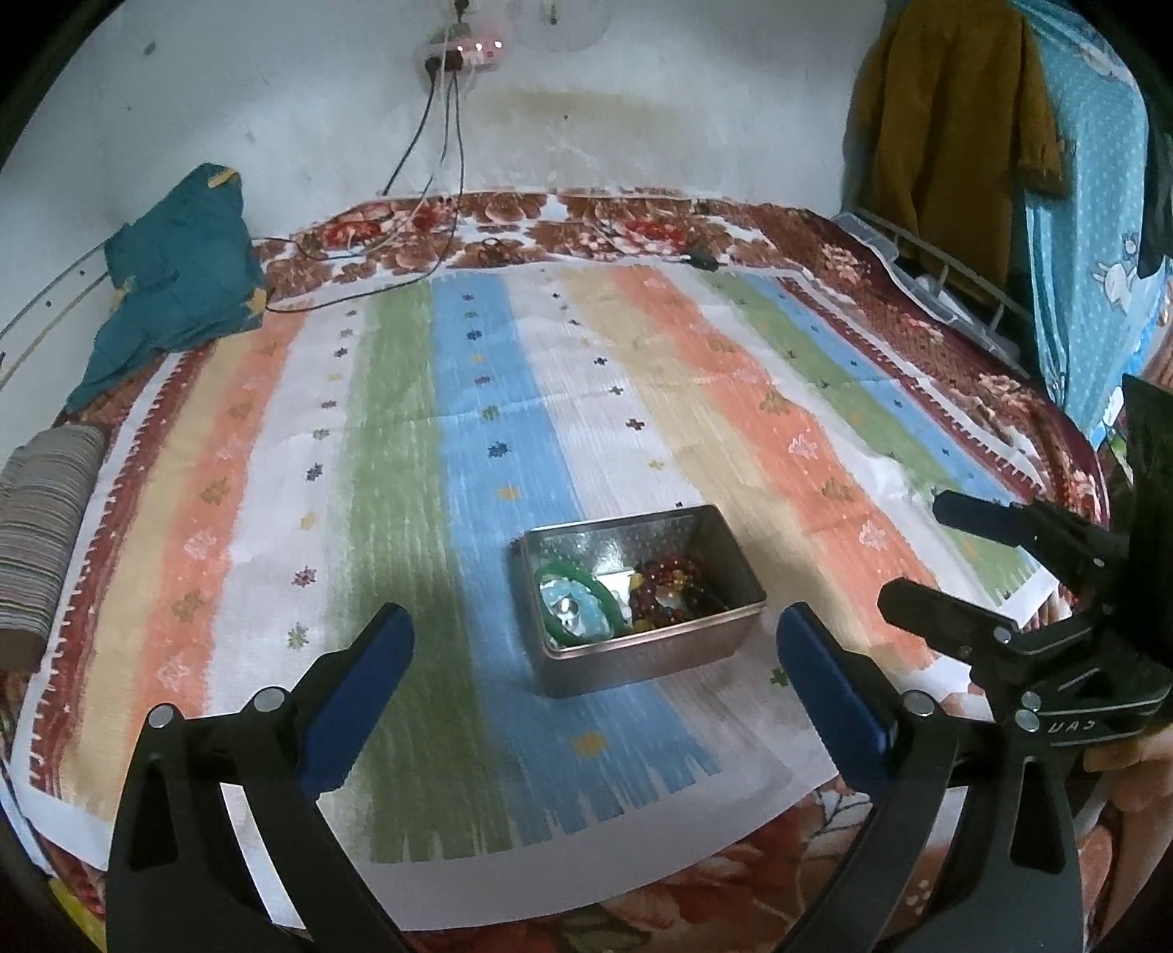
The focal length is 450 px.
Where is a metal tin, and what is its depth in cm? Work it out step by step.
Pixel: (608, 547)
Edge pixels: (624, 517), (658, 675)
Size in the image = √((658 - 624)² + (675 - 517)²) = 162 px
Physical size ≈ 11.1 cm
Distance = focal length × physical size / size in the image = 450 × 11.1 / 162 = 30.8 cm
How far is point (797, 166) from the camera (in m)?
0.985
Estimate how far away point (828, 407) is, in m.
0.549
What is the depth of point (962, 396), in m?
0.635
